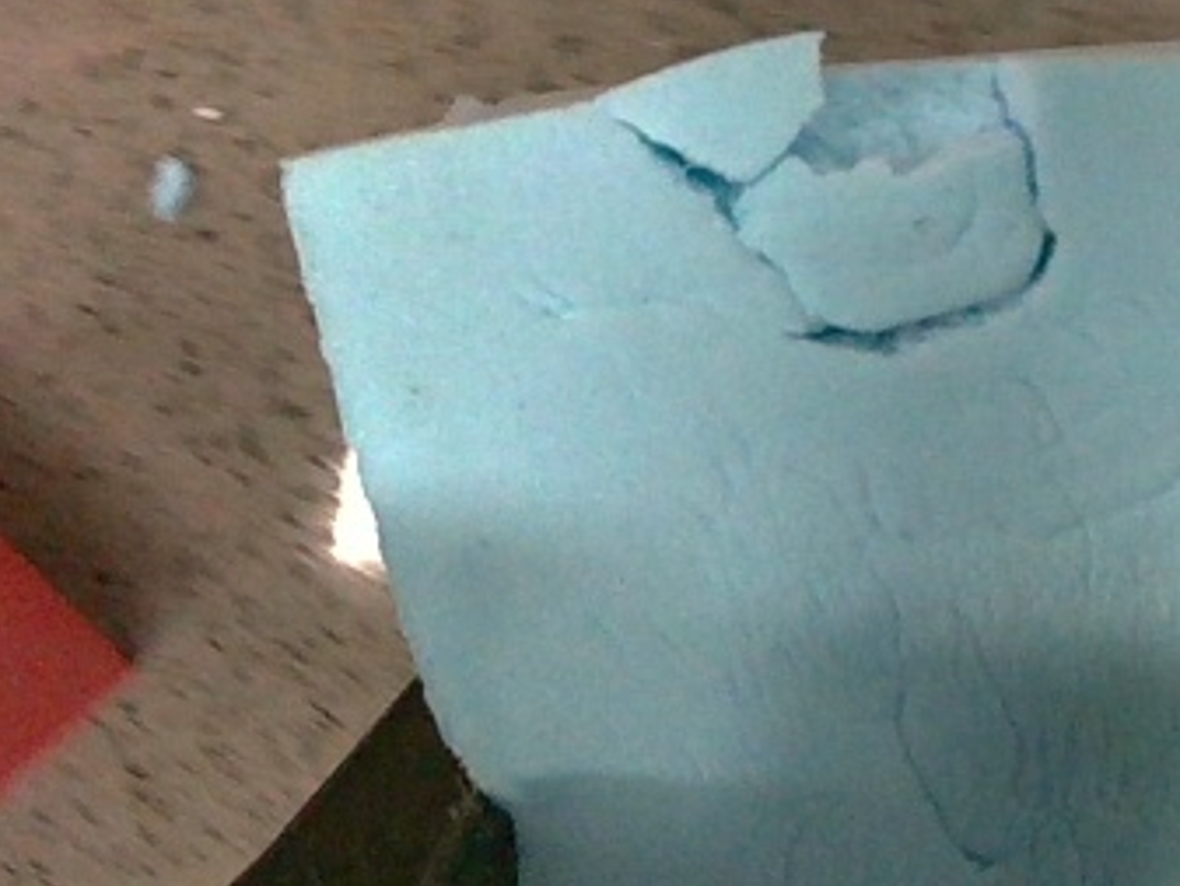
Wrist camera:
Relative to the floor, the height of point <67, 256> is 0.0 cm.
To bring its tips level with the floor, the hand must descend 6.8 cm.
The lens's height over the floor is 16.8 cm.
